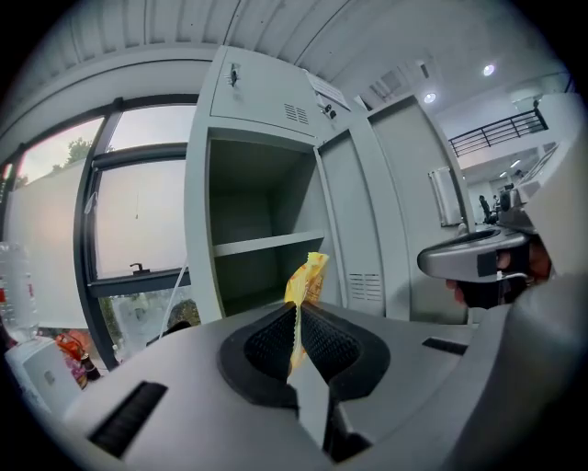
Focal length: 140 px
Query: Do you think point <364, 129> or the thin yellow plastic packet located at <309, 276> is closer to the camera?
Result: Closer: the thin yellow plastic packet located at <309, 276>
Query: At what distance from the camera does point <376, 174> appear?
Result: I'd estimate 0.215 meters.
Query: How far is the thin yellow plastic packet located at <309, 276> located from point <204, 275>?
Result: I get 0.142 meters.
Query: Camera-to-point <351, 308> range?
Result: Roughly 0.289 meters from the viewpoint.
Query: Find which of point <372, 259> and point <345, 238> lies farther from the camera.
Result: Point <345, 238> is further.
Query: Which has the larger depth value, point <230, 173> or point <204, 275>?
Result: Point <230, 173>, I'd say.
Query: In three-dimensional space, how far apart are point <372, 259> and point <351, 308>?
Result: Roughly 0.132 meters in a straight line.
